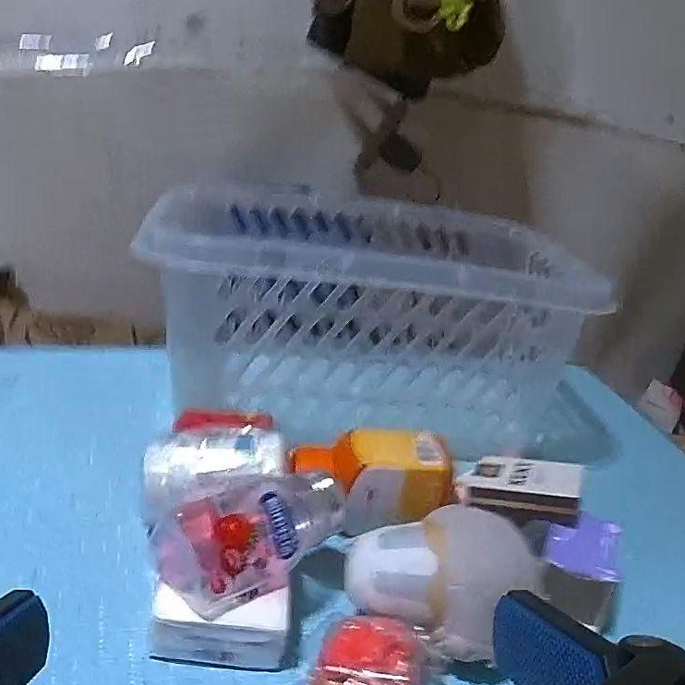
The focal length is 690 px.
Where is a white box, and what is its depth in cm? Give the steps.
Position in the image: (251, 637)
Opposite edges: (151, 624), (288, 628)
Apparent span = sqrt((288 - 151)^2 + (628 - 624)^2) = 137 px
Actual span: about 5.3 cm
Depth = focal length * actual span / apparent span = 690 * 5.3 / 137 = 26.7 cm
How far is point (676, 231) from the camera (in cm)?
117.8
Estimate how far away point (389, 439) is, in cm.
34.0
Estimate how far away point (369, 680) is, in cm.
23.1
